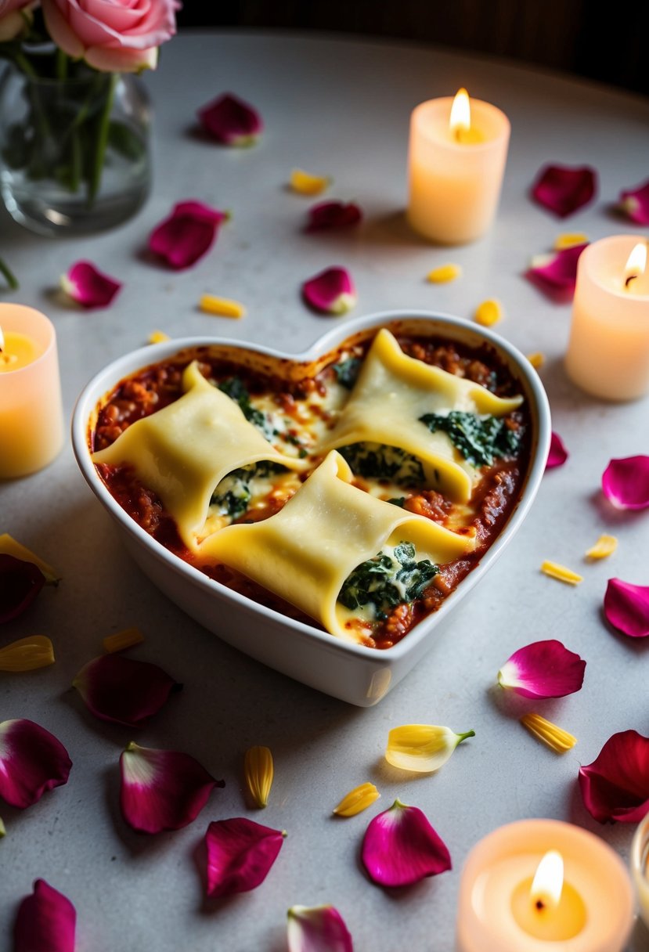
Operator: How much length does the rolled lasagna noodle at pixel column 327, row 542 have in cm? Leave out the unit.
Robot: 10.5
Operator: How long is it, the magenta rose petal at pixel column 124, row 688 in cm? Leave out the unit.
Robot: 4.2
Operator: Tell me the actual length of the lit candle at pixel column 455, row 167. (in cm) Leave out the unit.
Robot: 8.0
